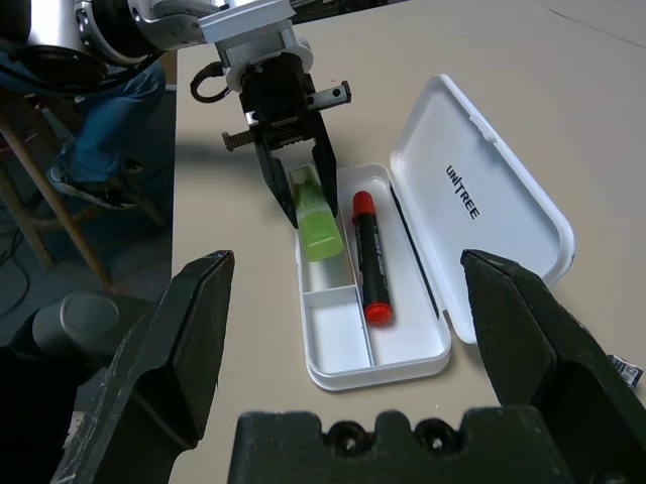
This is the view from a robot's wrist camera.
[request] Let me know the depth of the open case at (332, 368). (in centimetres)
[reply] 23.7 centimeters
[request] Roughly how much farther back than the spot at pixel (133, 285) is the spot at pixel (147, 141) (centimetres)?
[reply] 50.2 centimeters
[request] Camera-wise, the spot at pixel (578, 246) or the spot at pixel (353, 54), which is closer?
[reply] the spot at pixel (578, 246)
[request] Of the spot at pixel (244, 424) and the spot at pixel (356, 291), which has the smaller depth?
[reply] the spot at pixel (244, 424)
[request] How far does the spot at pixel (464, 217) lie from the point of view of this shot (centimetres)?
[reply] 25.2 centimeters
